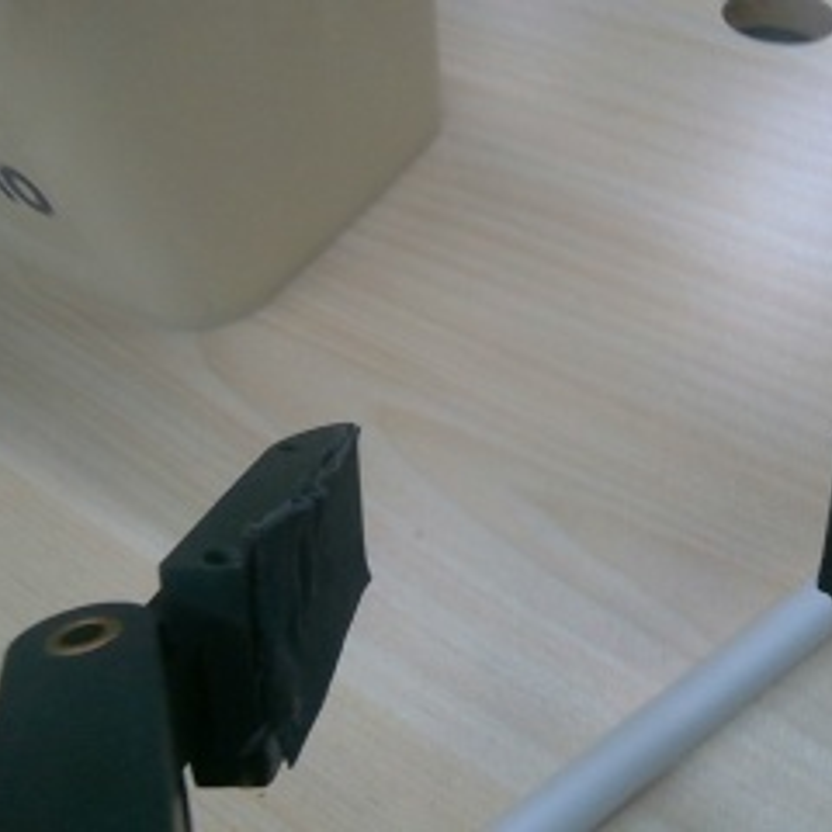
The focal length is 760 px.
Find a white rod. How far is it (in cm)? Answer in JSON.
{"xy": [695, 705], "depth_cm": 16.0}
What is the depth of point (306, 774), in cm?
15.7
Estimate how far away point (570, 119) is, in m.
0.284
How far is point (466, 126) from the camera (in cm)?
28.2
